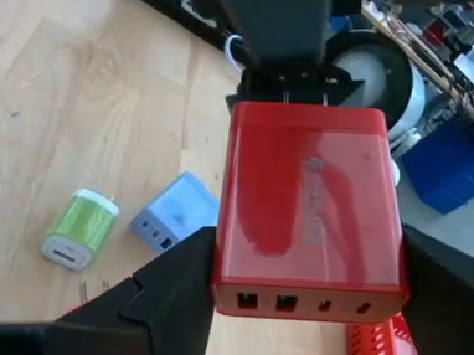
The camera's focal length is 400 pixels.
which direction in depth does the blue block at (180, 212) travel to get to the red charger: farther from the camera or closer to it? Closer.
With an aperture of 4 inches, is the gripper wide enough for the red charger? Yes.
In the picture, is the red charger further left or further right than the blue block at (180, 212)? Right.
